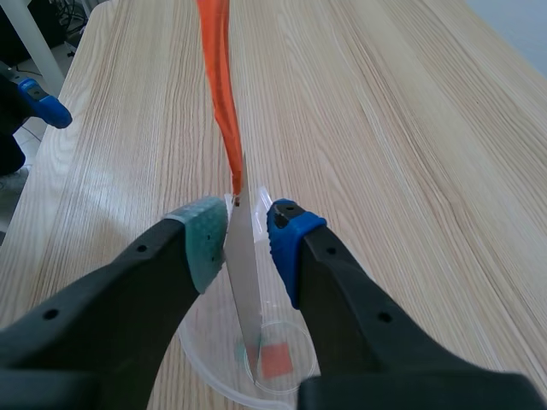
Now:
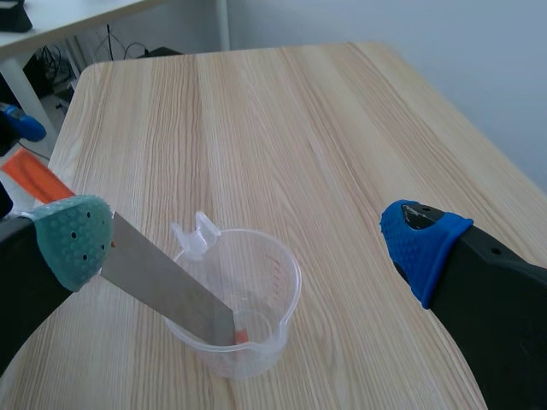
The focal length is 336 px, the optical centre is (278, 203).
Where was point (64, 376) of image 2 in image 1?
hidden
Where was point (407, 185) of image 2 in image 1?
[483, 167]
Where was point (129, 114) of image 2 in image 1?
[146, 62]
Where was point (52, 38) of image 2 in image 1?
out of view
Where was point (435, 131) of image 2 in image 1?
[515, 101]
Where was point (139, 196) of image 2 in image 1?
[157, 162]
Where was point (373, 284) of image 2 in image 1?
[447, 291]
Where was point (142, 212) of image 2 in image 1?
[160, 182]
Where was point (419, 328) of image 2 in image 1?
[508, 355]
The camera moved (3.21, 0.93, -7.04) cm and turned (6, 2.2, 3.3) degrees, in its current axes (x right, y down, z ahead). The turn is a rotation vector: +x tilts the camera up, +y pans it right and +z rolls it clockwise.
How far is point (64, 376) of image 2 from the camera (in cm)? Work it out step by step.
In image 1: hidden, so can't triangulate
Depth by eye ≈ 26.3 cm
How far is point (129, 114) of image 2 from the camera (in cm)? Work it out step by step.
In image 1: (146, 62)
Lens distortion: small
With the camera's turn undone = (146, 62) rotated by (-6, -2.2, -3.3) degrees = (129, 108)
Shift in y = 108 - 114 = -6 px, too small to triangulate
Depth by eye ≈ 51.5 cm
